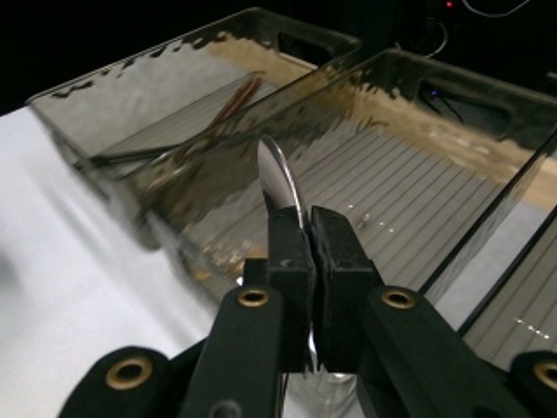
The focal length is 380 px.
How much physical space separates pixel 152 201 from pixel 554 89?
1.89 meters

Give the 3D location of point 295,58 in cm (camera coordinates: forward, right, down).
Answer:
(43.6, 1.9, -17.4)

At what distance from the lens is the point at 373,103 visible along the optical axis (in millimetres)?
370

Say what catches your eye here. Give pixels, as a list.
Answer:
- spoon [277, 180]

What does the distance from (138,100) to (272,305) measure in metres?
0.37

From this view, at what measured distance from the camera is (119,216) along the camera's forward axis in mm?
284

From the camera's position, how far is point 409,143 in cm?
36.3

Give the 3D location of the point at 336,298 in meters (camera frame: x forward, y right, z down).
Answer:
(0.075, 0.011, 0.018)

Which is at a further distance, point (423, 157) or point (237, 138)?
point (423, 157)

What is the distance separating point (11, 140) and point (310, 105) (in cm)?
33.6

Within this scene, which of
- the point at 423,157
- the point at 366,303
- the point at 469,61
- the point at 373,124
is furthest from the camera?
the point at 469,61

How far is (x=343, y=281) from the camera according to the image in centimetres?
7.4

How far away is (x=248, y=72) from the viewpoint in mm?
467

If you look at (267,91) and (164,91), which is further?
(267,91)

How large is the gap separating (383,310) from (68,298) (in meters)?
0.26

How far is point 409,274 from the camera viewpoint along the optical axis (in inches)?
10.40

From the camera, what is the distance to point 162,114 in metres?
0.41

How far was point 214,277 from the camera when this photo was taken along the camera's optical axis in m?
0.19
